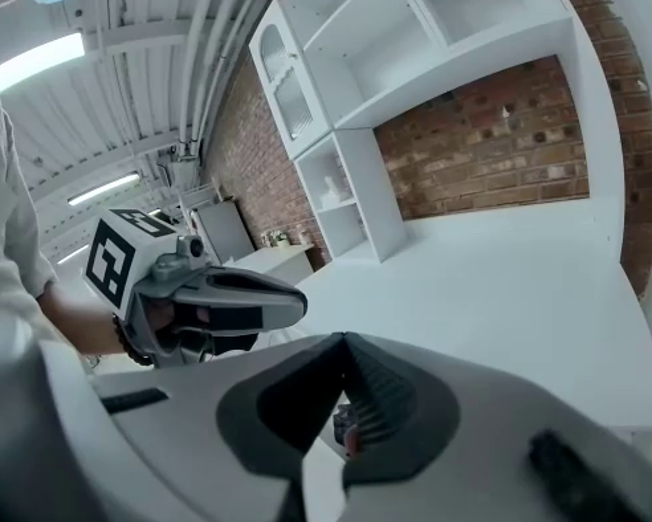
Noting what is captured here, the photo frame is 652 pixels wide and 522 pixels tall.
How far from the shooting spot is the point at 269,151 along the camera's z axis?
5.112 feet

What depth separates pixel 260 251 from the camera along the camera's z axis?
236.7cm

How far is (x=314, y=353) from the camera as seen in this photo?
9.4cm

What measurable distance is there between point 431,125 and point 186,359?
94.1 centimetres

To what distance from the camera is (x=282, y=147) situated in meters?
1.399

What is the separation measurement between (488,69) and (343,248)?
926 mm

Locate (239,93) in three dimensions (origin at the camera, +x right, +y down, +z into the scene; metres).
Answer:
(-0.910, -1.631, 1.510)

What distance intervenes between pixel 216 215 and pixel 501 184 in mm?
2869

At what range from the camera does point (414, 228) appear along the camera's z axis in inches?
32.83

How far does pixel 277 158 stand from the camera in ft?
4.967

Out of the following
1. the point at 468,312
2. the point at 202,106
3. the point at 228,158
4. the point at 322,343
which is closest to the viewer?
the point at 322,343

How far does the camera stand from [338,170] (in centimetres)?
95.3

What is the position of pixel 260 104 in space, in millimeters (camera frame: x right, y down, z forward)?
(-583, -1297, 1347)

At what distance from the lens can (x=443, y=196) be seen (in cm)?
73.9

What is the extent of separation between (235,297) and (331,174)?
0.904 metres

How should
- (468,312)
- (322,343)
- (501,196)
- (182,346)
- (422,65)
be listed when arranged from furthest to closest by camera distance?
(501,196), (422,65), (468,312), (182,346), (322,343)

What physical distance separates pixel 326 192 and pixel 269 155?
101.7 cm

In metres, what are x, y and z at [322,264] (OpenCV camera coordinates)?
(-0.029, 0.030, 1.742)

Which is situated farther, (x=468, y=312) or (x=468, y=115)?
(x=468, y=115)

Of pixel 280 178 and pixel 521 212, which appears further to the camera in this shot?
pixel 280 178

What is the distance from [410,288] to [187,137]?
3542 mm

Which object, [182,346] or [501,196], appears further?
[501,196]

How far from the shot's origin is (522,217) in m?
0.473
